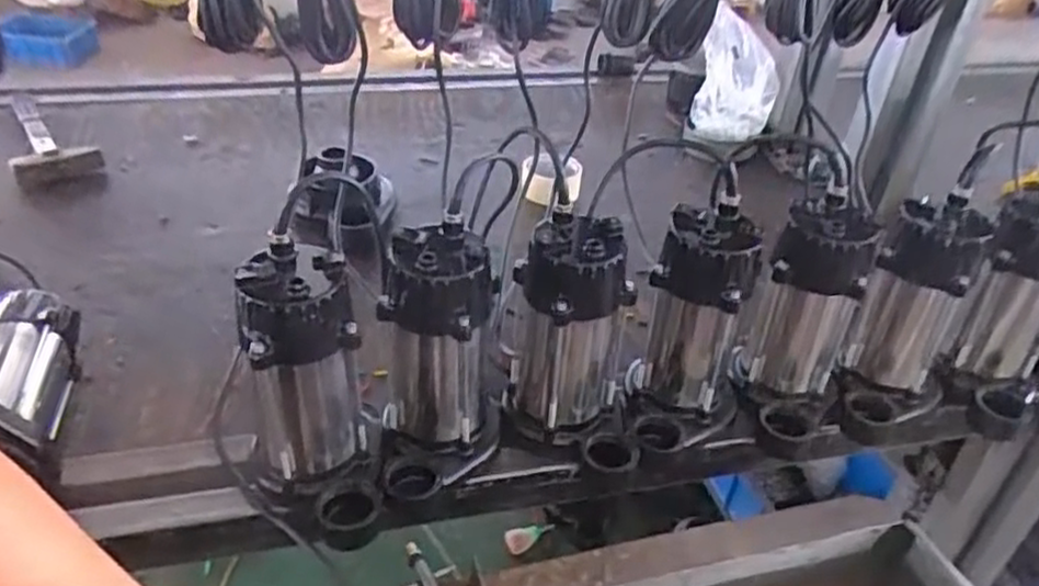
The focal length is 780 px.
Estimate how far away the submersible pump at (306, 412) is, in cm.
67.6
